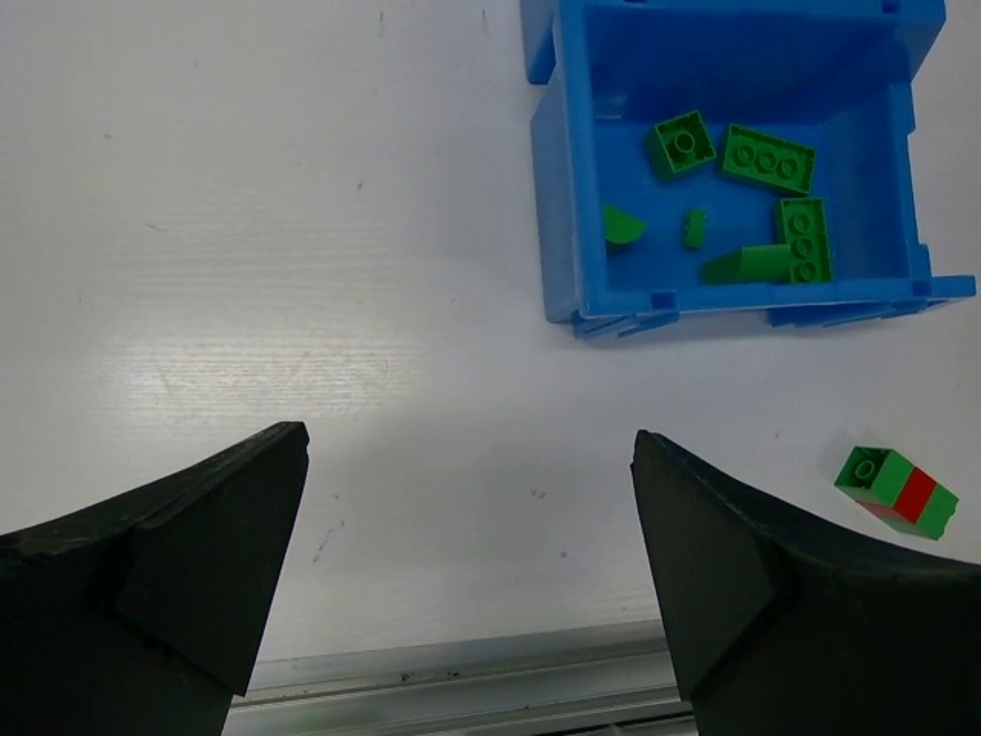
viewer distance to the small green brick at (874, 476)	37.3 centimeters
lateral correction for the green lego at (764, 160)	Right 18.3 centimeters
fingers to the tiny green brick at (696, 221) forward along the gripper's pointing direction	23.2 centimeters
fingertips → the blue bin at (819, 75)	33.3 centimeters
the tiny green brick at (696, 221) lateral side relative to the gripper	Right
fingertip plane to the green lego at (764, 160)	27.6 centimeters
